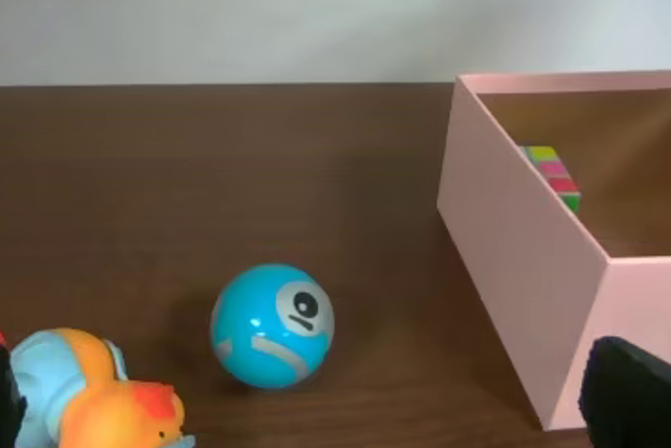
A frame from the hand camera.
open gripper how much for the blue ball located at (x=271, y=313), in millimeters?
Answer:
55
